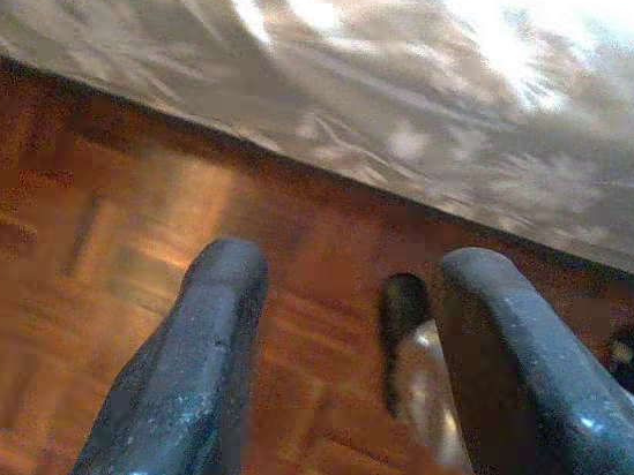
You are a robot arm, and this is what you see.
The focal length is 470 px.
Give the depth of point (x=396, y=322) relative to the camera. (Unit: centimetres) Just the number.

64.4

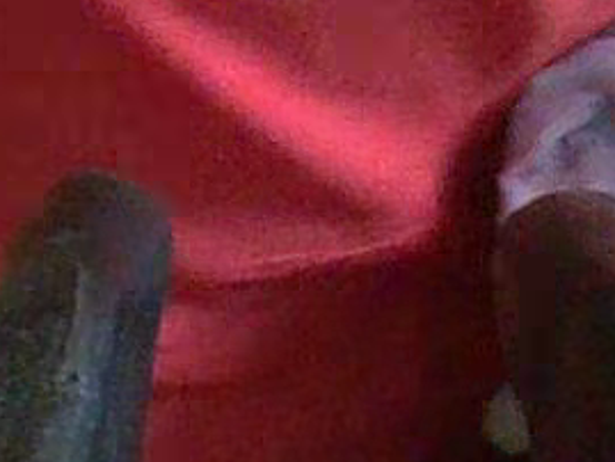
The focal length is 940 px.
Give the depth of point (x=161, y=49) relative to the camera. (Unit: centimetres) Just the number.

22.7

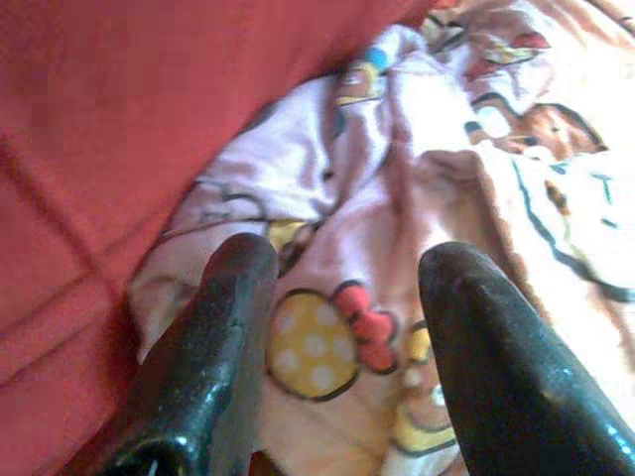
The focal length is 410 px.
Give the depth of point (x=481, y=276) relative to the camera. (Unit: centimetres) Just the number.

8.0

